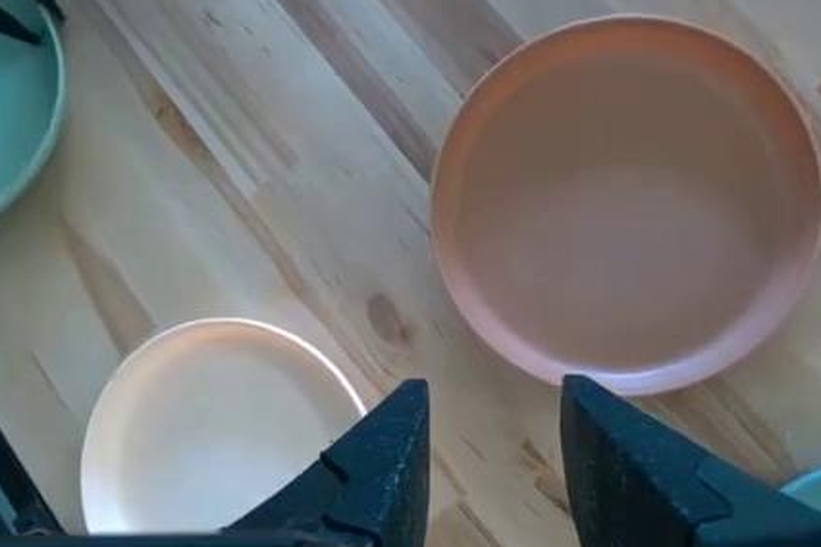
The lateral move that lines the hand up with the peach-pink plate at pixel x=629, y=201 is 8.7 cm to the right.
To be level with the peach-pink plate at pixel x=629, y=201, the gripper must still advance 22.4 cm.
